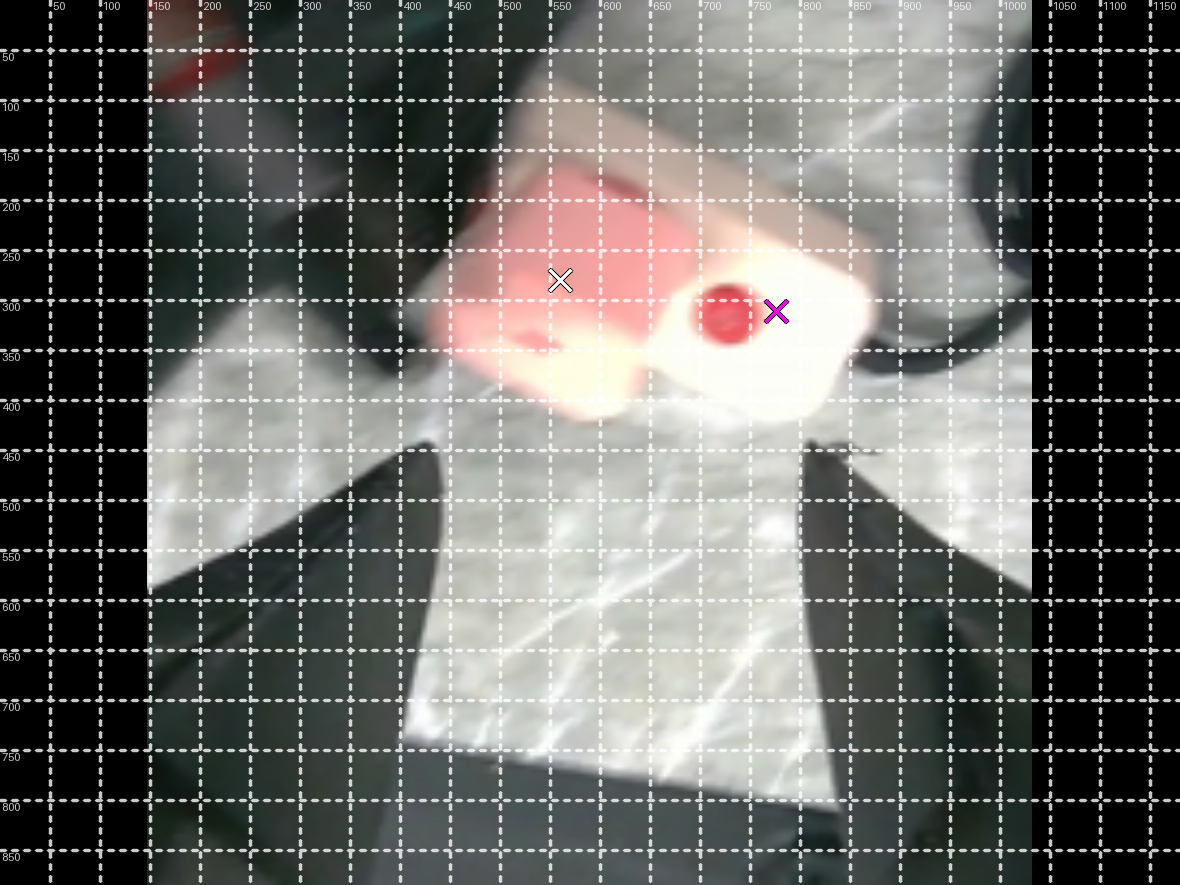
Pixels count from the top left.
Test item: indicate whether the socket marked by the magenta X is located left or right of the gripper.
right

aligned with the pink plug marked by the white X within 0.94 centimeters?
no

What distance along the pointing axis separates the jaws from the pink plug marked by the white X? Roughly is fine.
6 centimeters

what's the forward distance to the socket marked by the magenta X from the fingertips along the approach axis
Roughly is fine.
8 centimeters

